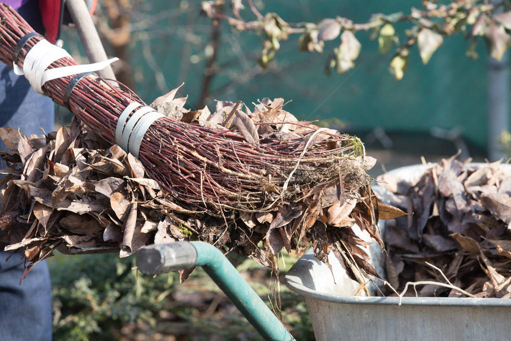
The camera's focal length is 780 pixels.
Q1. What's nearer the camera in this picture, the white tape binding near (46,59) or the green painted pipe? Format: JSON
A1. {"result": "green painted pipe"}

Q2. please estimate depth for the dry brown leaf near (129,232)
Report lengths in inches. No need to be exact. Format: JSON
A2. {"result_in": 43}

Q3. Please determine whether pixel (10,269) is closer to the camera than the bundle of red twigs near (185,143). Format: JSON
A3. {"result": false}

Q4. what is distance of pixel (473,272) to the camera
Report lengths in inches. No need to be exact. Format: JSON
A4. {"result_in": 54}

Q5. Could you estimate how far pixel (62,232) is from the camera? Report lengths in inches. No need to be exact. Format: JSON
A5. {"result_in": 45}

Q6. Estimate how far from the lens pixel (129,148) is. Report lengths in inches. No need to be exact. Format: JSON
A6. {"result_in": 45}

